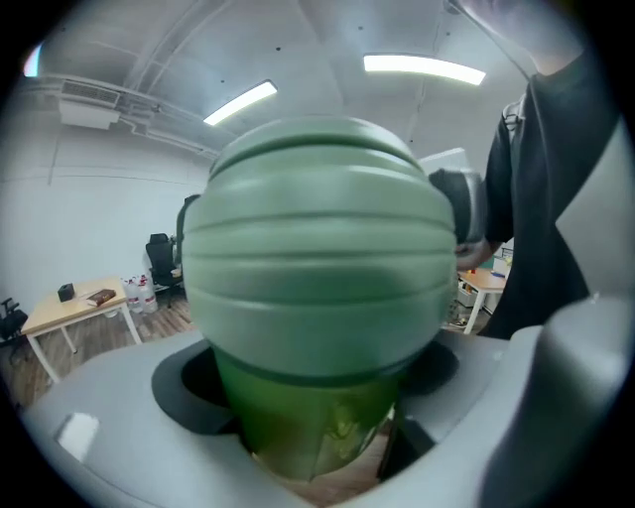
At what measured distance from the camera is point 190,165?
234.4cm

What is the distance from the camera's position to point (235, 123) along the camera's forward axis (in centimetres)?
255.1

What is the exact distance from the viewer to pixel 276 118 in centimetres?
260.9

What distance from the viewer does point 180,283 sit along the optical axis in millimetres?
2404

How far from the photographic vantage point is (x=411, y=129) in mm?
2575

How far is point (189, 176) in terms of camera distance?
2371mm

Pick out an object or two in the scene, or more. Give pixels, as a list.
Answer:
- lid (317,259)

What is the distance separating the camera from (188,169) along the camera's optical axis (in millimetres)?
2306

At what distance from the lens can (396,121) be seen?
243.9 cm

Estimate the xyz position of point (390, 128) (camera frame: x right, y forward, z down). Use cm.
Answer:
(182.4, 273.7, -293.6)
